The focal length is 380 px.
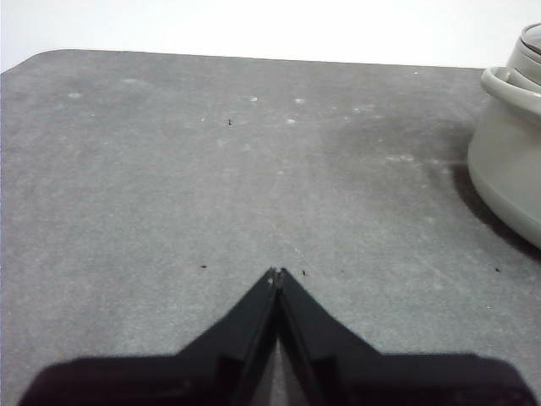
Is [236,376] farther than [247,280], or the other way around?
[247,280]

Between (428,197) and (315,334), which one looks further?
(428,197)

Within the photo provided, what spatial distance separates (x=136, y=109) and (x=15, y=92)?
0.174 meters

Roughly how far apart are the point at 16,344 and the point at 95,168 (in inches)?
7.49

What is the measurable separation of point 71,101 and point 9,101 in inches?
2.93

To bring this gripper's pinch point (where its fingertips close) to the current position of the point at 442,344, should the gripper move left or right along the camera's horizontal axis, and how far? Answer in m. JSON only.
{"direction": "right", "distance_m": 0.101}

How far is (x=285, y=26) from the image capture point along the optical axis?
67.5 centimetres

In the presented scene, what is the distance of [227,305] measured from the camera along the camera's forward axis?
0.819 ft

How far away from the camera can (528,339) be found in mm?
241

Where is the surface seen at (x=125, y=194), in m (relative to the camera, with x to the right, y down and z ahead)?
(-0.133, -0.008, 0.338)

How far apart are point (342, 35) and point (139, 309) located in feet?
1.990

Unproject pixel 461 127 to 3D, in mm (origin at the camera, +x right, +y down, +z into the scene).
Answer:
(237, -98, 496)

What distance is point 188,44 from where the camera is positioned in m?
0.690

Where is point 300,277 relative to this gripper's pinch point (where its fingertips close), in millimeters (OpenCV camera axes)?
(17, 26, 141)

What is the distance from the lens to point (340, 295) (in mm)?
262

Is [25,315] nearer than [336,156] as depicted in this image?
Yes

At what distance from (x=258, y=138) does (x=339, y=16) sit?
1.177 feet

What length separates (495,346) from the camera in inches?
9.32

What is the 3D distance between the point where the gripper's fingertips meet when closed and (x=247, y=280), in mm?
139

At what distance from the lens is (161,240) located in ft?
0.966

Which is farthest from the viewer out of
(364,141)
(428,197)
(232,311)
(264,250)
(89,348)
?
(364,141)

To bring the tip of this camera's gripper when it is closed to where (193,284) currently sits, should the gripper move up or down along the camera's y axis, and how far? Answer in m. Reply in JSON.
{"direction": "down", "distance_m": 0.028}

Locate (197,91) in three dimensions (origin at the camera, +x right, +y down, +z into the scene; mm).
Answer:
(-113, -159, 548)

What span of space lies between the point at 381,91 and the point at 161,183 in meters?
0.385

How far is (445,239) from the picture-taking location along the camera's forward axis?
12.40 inches

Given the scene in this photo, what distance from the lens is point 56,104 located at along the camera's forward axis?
0.486 m

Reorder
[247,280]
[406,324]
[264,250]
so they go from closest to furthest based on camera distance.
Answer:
[406,324] < [247,280] < [264,250]
